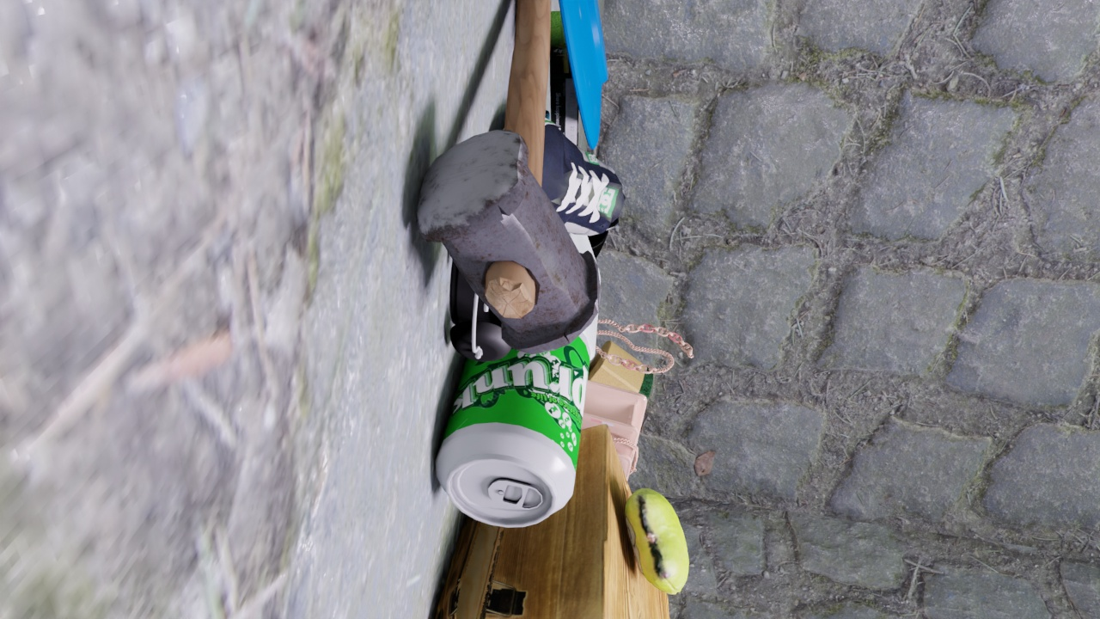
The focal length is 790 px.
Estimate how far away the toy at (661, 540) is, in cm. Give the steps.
Endpoints: (642, 487), (675, 594)
Physical size ≈ 9.8 cm
Size in the image = sqrt((675 - 642)^2 + (594 - 487)^2) = 112 px
Distance = focal length * physical size / size in the image = 790 * 9.8 / 112 = 69.1 cm
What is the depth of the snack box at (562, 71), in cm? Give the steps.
Endpoints: (559, 11), (563, 132)
Physical size ≈ 11.9 cm
Size in the image = sqrt((563 - 559)^2 + (132 - 11)^2) = 121 px
Distance = focal length * physical size / size in the image = 790 * 11.9 / 121 = 77.7 cm
